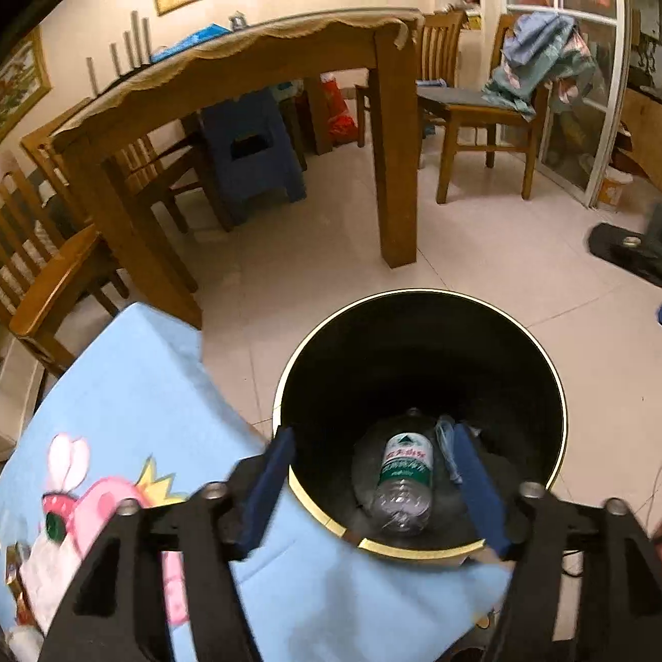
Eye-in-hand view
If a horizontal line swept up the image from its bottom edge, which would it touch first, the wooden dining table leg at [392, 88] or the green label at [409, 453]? the green label
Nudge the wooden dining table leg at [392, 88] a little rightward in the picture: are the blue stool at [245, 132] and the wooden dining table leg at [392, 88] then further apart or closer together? further apart
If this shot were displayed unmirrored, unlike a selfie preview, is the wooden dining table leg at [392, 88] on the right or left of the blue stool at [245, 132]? right
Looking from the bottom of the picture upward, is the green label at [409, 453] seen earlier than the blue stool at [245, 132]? yes
